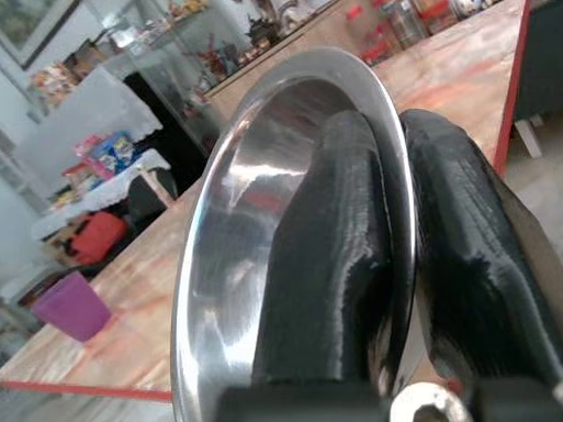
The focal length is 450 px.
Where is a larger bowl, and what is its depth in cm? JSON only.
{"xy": [258, 165], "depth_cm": 18.4}
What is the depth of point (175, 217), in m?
1.038
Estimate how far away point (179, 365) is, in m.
0.159
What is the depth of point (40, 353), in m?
0.747
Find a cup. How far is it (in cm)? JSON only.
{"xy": [68, 293], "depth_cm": 64.0}
